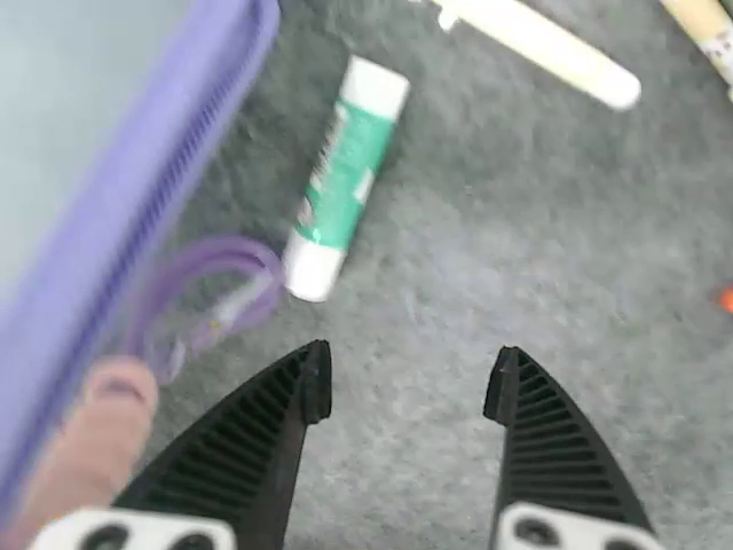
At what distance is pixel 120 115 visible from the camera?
181mm

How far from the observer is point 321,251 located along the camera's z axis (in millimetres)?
182

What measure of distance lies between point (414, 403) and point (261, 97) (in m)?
0.140

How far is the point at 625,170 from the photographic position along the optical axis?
0.188 m

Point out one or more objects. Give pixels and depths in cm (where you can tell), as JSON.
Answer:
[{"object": "cream-coloured stick", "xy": [710, 29], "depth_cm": 16.2}, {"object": "white pen", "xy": [538, 46], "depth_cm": 16.3}, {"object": "green tube", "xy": [344, 178], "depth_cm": 17.0}, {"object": "pouch", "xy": [149, 195]}]

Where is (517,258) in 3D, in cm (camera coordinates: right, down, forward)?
(5.5, -0.7, 20.1)

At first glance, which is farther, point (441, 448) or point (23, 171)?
point (441, 448)

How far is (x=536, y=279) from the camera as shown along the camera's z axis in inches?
8.06

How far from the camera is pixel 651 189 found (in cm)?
19.0

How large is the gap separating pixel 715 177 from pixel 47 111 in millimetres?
239

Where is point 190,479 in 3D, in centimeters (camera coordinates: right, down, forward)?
(-2.9, 3.2, 8.1)

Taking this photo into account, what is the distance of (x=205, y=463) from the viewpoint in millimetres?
85

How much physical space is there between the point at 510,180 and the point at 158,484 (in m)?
0.153

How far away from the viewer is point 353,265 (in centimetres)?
20.3

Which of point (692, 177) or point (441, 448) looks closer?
point (692, 177)

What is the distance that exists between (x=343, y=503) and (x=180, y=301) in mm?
127

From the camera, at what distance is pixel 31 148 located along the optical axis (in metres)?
0.186

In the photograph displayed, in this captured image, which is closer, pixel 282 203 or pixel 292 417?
pixel 292 417
